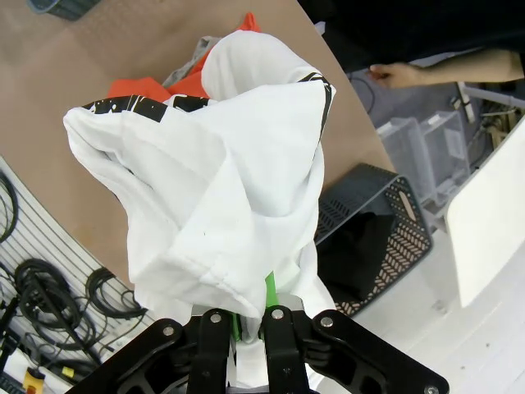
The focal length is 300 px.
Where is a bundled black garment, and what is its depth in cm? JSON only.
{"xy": [350, 256], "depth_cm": 47.6}
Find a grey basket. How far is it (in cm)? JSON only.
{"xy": [369, 189], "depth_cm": 49.9}
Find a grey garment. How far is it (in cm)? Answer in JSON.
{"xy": [205, 44], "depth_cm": 40.8}
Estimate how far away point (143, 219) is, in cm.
13.5
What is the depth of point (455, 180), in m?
1.78
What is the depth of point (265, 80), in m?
0.17
